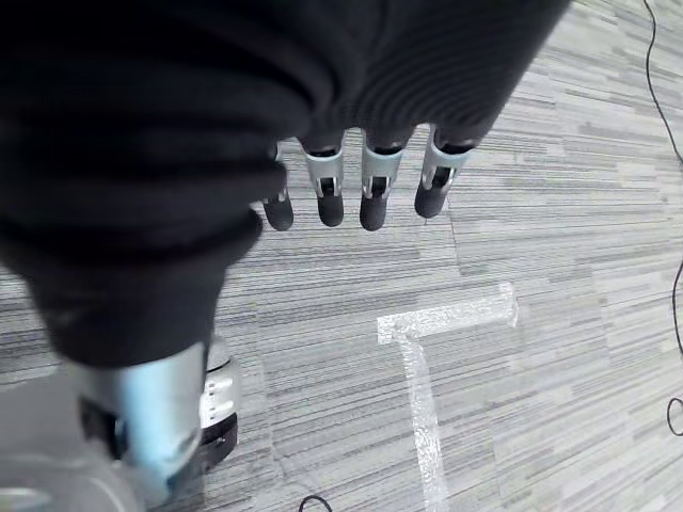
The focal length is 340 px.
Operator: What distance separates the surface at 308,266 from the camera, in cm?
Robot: Depth: 63.9 centimeters.
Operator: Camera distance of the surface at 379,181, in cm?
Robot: The surface at 379,181 sits about 16.1 centimeters away.
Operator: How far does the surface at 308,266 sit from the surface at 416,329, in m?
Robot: Just about 0.264 meters.
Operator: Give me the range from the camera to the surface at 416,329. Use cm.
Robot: I'd say 70.1 centimeters.
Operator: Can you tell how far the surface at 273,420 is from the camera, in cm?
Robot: Approximately 57.3 centimeters.
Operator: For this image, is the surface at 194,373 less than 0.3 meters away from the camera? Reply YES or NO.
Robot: YES
